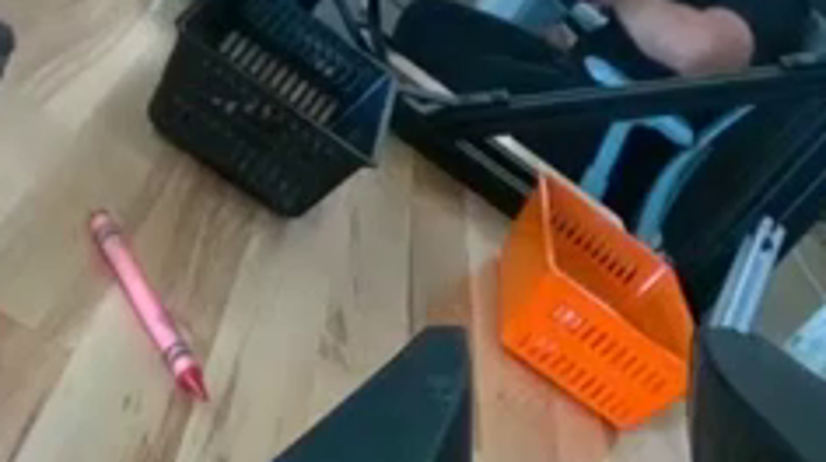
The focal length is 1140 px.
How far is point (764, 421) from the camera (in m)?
0.08
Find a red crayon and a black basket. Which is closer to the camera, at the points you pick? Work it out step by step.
Red crayon: at (152, 316), depth: about 41.7 cm
Black basket: at (267, 103), depth: about 52.7 cm
Comparison: 41.7 < 52.7
Closer to the camera: red crayon
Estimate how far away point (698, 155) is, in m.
0.87
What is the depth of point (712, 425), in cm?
9.3
